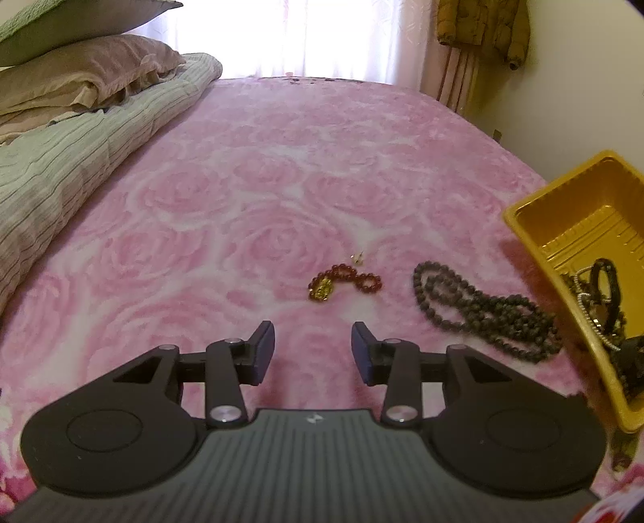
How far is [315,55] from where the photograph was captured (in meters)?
1.505

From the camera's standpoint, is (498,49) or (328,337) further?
(498,49)

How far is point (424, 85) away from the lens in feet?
5.303

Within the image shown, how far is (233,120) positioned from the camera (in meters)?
0.590

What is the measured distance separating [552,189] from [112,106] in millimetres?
668

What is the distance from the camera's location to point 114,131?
1.080ft

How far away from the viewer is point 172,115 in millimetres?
535

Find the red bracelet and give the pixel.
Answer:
(344, 276)

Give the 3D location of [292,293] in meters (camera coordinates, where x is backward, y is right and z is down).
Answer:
(-0.225, -0.017, 0.029)

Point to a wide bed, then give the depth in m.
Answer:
(305,193), 0.348 m

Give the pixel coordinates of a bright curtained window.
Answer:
(314,36)

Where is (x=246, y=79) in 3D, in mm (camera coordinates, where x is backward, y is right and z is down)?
(-1028, -270, -694)

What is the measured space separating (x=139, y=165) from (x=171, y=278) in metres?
0.272

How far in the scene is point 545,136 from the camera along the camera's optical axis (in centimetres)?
121.1

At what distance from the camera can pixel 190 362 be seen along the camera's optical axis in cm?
8.9

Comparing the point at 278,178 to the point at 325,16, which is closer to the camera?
the point at 278,178

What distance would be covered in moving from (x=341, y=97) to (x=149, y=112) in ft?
1.974

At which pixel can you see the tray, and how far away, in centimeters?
(535, 225), 27.5 centimeters

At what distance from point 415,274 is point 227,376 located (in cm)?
20.3

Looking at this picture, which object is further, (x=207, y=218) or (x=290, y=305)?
(x=207, y=218)

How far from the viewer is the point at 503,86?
57.36 inches

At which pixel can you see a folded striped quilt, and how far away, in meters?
(81, 160), 0.263 meters
